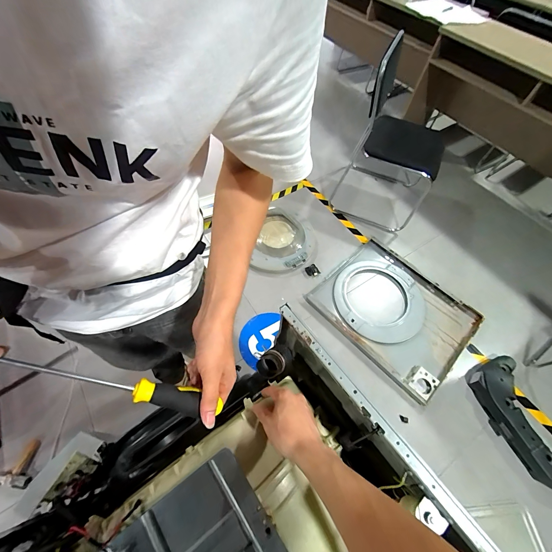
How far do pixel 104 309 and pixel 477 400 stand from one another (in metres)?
1.227

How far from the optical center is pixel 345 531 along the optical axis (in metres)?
0.247

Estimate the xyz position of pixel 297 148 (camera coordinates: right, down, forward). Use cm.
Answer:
(2.1, -12.2, 25.4)

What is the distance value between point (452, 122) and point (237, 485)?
175.5 cm

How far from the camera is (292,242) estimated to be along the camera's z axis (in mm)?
1422

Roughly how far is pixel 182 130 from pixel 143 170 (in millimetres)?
49

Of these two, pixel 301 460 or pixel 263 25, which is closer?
pixel 263 25

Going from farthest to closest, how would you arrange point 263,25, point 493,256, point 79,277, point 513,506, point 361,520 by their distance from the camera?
point 493,256, point 513,506, point 79,277, point 361,520, point 263,25

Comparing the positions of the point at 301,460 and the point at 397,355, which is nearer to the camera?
the point at 301,460

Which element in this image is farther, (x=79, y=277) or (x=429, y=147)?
(x=429, y=147)

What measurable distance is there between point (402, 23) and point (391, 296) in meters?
1.239

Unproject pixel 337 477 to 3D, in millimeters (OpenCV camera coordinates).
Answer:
(63, 208, 276)

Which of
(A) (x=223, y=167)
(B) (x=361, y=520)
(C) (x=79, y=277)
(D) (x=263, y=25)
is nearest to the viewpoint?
(D) (x=263, y=25)

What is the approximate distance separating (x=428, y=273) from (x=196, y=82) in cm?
133.0

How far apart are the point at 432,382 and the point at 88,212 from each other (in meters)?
1.201

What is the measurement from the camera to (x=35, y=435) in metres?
1.017

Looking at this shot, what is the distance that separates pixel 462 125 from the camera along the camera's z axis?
130.3cm

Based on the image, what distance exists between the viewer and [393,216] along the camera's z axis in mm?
1410

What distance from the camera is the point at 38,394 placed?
3.572 ft

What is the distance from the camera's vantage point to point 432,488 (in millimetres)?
342

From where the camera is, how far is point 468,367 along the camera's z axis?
3.419 ft

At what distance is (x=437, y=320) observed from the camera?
3.824 feet

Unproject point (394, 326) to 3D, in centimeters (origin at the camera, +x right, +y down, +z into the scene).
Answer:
(54.0, 22.9, 121.7)
